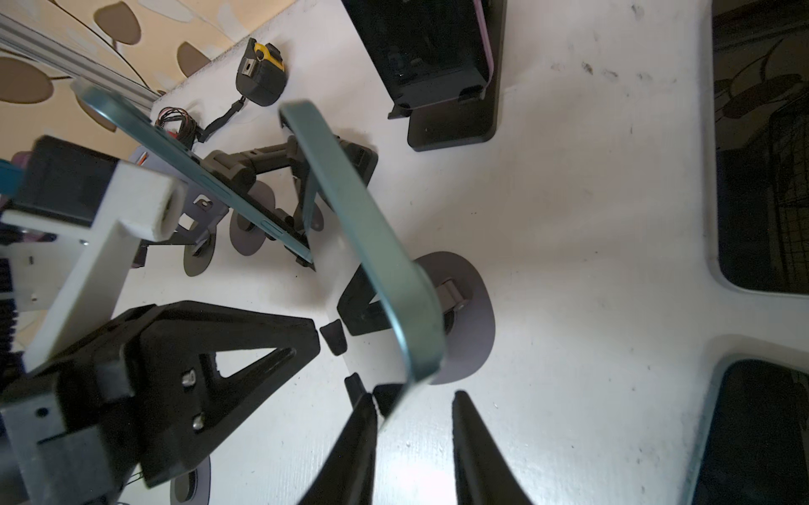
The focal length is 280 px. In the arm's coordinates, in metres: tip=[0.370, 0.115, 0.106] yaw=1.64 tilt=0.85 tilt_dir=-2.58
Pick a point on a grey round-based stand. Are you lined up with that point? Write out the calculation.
Grey round-based stand: pixel (470, 337)
Going straight down, the gripper lands at: (486, 367)
Offset right in the image: about -0.009 m
Offset up in the image: about 0.017 m
Image right, in the arm's axes = (cos(yaw), sin(yaw)) = (cos(1.64), sin(1.64)) = (-0.069, 0.998)
Image up, in the arm's axes = (-sin(yaw), cos(yaw)) = (-0.998, -0.069)
Move = offset right * image right + offset up * image up = -0.009 * (-0.069, 0.998) + 0.017 * (-0.998, -0.069) = (-0.016, -0.010) m
Goal = tip + move = (0.370, 0.115) + (-0.016, -0.010) = (0.354, 0.105) m
Length of the move = sqrt((-0.016)^2 + (-0.010)^2) = 0.019 m
Lined up (within 0.02 m)? 0.019 < 0.02, so yes
